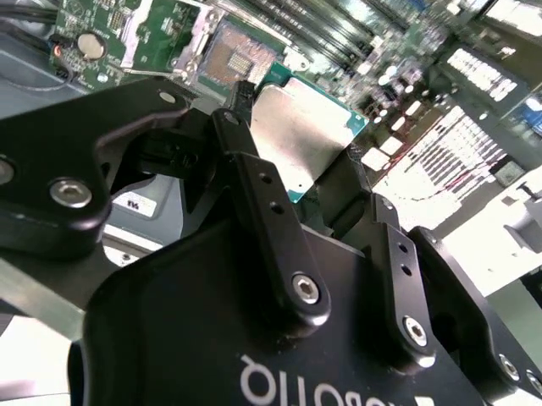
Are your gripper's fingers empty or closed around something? They appear to be closed around a flat, silver-topped chip.
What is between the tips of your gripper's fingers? A CPU with a silver metal lid
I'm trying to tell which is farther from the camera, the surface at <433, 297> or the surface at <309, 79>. The surface at <309, 79>
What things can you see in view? I can see a black robotic gripper, a computer processor with a metal lid, green circuit boards with electronic components, and a coin-cell battery.
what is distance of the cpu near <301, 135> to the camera 0.146 m
